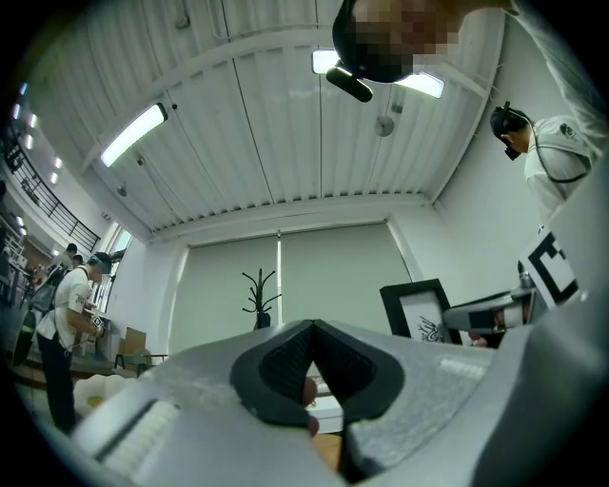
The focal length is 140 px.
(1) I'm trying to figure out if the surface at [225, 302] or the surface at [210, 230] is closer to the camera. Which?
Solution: The surface at [225, 302].
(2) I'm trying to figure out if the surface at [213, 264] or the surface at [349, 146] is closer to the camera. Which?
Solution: The surface at [349, 146].
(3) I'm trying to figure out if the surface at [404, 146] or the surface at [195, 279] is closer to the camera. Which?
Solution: The surface at [404, 146].
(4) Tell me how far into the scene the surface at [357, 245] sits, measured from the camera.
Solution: ~1.93 metres.
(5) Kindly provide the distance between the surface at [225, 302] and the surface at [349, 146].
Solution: ~2.43 metres.
